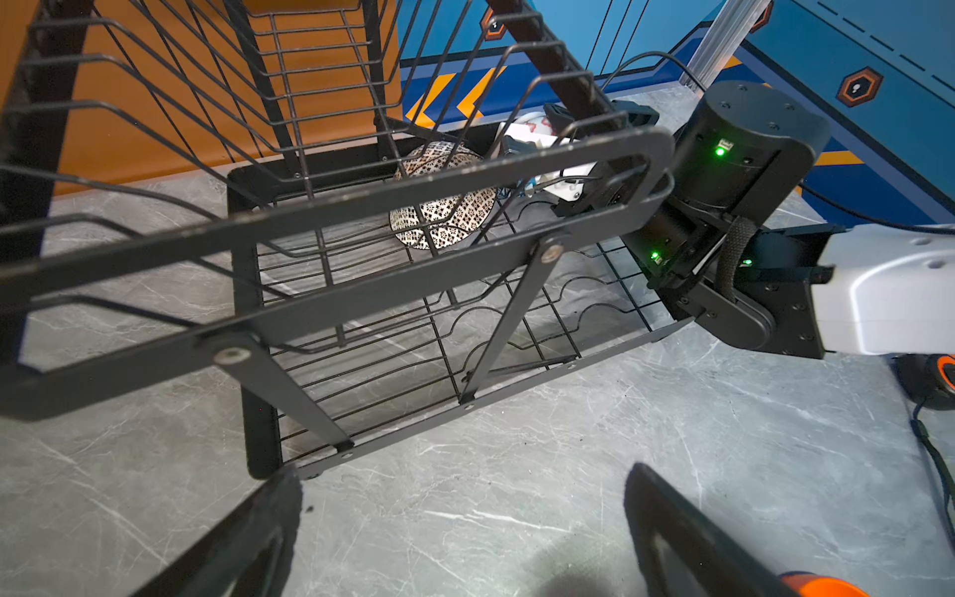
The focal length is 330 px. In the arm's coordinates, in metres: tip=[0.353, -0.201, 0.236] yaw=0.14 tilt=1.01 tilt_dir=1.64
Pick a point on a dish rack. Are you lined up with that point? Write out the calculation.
Dish rack: at (409, 357)
Where the gripper would land if lowered vertically: (432, 499)
Offset right in the image ≈ -0.028 m
Offset up in the image ≈ 0.115 m
Image right, in the arm's axes = (cos(yaw), sin(yaw)) = (cos(0.14), sin(0.14)) = (0.990, 0.140)
Image up, in the arm's axes = (-sin(yaw), cos(yaw)) = (-0.140, 0.990)
Move = offset right × image right + offset up × image up = -0.028 × (0.990, 0.140) + 0.115 × (-0.140, 0.990) = (-0.044, 0.110) m
New position = tip + move = (0.353, -0.201) + (-0.044, 0.110) = (0.309, -0.091) m
Length of the move = √((-0.044)² + 0.110²) = 0.118 m
Lined up (within 0.02 m)? 0.118 ≥ 0.02, so no
